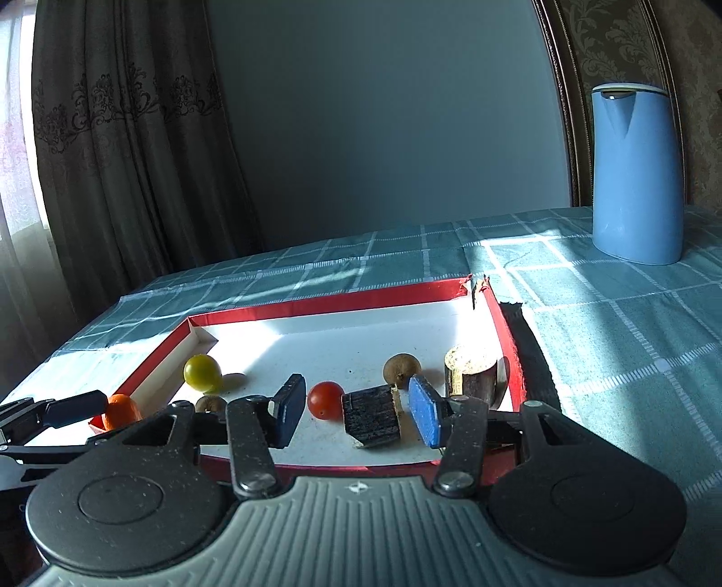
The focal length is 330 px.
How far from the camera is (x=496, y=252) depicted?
0.431 metres

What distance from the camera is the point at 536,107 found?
0.791 m

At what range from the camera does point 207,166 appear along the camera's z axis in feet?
3.829

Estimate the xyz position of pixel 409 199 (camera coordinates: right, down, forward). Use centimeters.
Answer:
(17.9, -34.9, 111.7)

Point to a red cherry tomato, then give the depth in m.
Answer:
(326, 399), 0.217 m

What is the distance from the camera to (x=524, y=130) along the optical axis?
845 mm

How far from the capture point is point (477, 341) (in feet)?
0.864

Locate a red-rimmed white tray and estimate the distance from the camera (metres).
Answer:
(325, 300), 0.329 metres

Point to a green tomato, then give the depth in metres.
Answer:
[202,372], 0.265 metres

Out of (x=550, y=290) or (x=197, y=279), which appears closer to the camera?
(x=550, y=290)

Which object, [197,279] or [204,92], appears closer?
[197,279]

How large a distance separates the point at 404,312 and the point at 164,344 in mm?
254

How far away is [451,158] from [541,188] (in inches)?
12.02

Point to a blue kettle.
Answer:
[636,174]

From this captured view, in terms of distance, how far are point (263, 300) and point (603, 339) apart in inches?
15.96

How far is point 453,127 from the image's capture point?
3.087ft

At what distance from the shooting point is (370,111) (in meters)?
1.019

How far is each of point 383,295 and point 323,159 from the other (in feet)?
3.294

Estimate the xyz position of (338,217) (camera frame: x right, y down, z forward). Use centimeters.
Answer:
(-7.0, -31.5, 125.7)

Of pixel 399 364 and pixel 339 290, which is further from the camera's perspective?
pixel 339 290

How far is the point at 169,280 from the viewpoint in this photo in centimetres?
69.9
